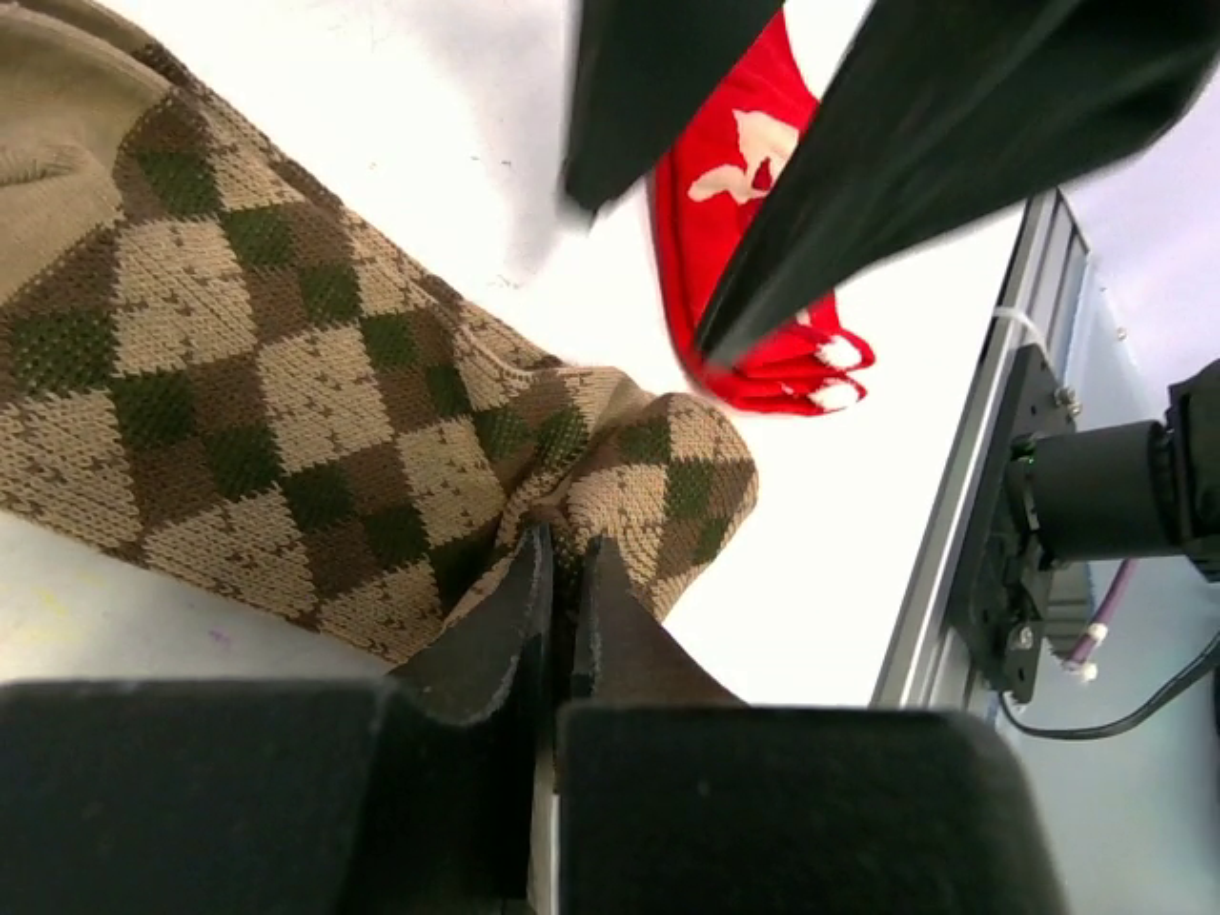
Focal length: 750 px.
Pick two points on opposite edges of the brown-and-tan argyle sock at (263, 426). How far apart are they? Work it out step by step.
True size: about 7.7 cm
Opposite edges: (168, 572), (385, 241)
Size in the image = sqrt((385 - 168)^2 + (572 - 241)^2) = 396 px
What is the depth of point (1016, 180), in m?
0.114
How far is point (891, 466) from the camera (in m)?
0.307
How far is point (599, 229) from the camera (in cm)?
21.5
